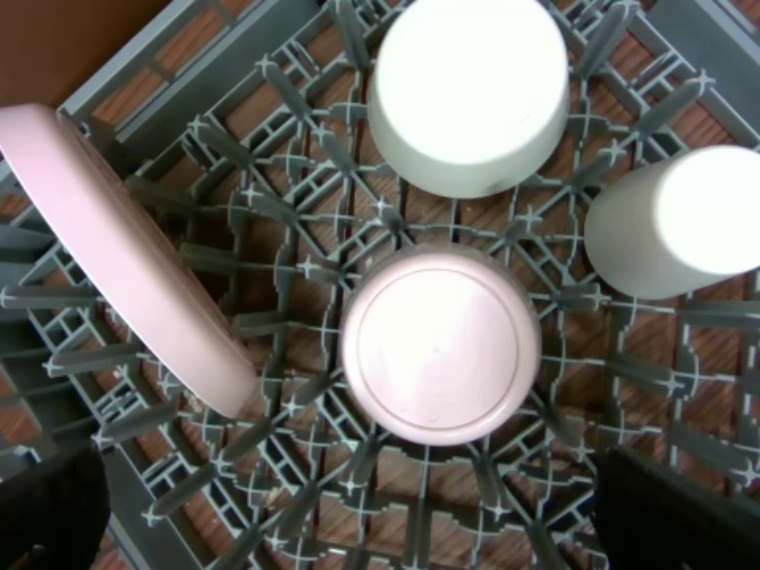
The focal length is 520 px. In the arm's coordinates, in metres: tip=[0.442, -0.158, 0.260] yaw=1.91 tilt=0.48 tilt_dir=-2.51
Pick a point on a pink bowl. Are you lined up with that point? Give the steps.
Pink bowl: at (442, 349)
Going straight down, the gripper lands at: (401, 362)
Offset right in the image ≈ 0.021 m
Offset up in the image ≈ 0.008 m
Image right, in the arm's axes = (cos(yaw), sin(yaw)) = (cos(1.91), sin(1.91)) = (-0.333, 0.943)
Image up, in the arm's axes = (-sin(yaw), cos(yaw)) = (-0.943, -0.333)
Move = offset right * image right + offset up * image up = 0.021 * (-0.333, 0.943) + 0.008 * (-0.943, -0.333) = (-0.015, 0.017) m
Target = tip + move = (0.442, -0.158) + (-0.015, 0.017) = (0.427, -0.141) m
Distance to move = sqrt((-0.015)^2 + 0.017^2) = 0.023 m
Lined up (within 0.02 m)? 0.023 >= 0.02, so no
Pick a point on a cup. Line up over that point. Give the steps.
Cup: at (686, 222)
Going straight down, the gripper lands at: (401, 362)
Offset right in the image ≈ 0.127 m
Offset up in the image ≈ 0.068 m
Image right, in the arm's axes = (cos(yaw), sin(yaw)) = (cos(1.91), sin(1.91)) = (-0.333, 0.943)
Image up, in the arm's axes = (-sin(yaw), cos(yaw)) = (-0.943, -0.333)
Move = offset right * image right + offset up * image up = 0.127 * (-0.333, 0.943) + 0.068 * (-0.943, -0.333) = (-0.106, 0.097) m
Target = tip + move = (0.442, -0.158) + (-0.106, 0.097) = (0.336, -0.061) m
Distance to move = sqrt((-0.106)^2 + 0.097^2) = 0.144 m
Lined up before moving (within 0.02 m)? 0.144 >= 0.02, so no
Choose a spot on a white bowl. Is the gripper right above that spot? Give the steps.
White bowl: at (464, 87)
Going straight down, the gripper lands at: (401, 362)
Offset right in the image ≈ 0.032 m
Offset up in the image ≈ 0.142 m
Image right, in the arm's axes = (cos(yaw), sin(yaw)) = (cos(1.91), sin(1.91)) = (-0.333, 0.943)
Image up, in the arm's axes = (-sin(yaw), cos(yaw)) = (-0.943, -0.333)
Move = offset right * image right + offset up * image up = 0.032 * (-0.333, 0.943) + 0.142 * (-0.943, -0.333) = (-0.145, -0.017) m
Target = tip + move = (0.442, -0.158) + (-0.145, -0.017) = (0.297, -0.175) m
Distance to move = sqrt((-0.145)^2 + (-0.017)^2) = 0.146 m
Lined up (within 0.02 m)? 0.146 >= 0.02, so no
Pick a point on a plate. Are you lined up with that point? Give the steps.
Plate: at (119, 260)
Going straight down, the gripper lands at: (401, 362)
Offset right in the image ≈ -0.095 m
Offset up in the image ≈ 0.045 m
Image right, in the arm's axes = (cos(yaw), sin(yaw)) = (cos(1.91), sin(1.91)) = (-0.333, 0.943)
Image up, in the arm's axes = (-sin(yaw), cos(yaw)) = (-0.943, -0.333)
Move = offset right * image right + offset up * image up = -0.095 * (-0.333, 0.943) + 0.045 * (-0.943, -0.333) = (-0.011, -0.105) m
Target = tip + move = (0.442, -0.158) + (-0.011, -0.105) = (0.431, -0.263) m
Distance to move = sqrt((-0.011)^2 + (-0.105)^2) = 0.106 m
Lined up (within 0.02 m)? 0.106 >= 0.02, so no
